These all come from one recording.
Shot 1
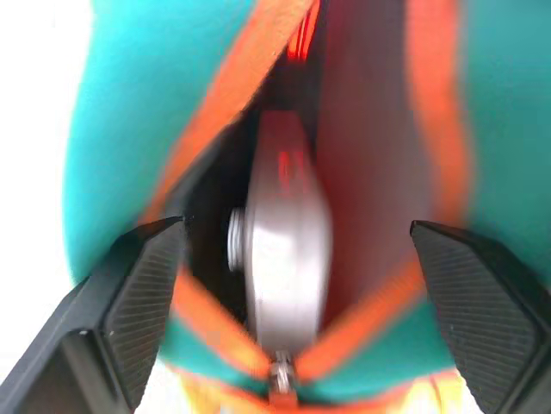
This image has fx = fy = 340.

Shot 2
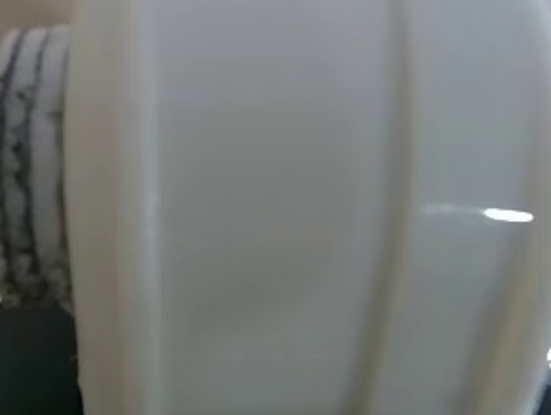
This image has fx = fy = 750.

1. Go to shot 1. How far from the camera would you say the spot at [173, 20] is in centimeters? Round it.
Around 7 centimeters
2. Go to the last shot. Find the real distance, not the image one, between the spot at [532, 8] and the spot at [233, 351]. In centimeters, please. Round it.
Around 3 centimeters
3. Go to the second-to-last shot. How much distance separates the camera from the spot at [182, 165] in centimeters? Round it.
Around 8 centimeters
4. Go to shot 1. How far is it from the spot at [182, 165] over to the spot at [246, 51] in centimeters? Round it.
Around 3 centimeters
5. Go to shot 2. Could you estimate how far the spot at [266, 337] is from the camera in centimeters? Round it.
Around 6 centimeters
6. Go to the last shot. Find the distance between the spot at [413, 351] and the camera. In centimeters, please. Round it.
Around 6 centimeters
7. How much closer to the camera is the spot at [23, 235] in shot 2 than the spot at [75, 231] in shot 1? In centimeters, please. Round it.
2 centimeters
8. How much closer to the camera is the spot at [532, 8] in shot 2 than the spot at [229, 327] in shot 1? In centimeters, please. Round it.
5 centimeters
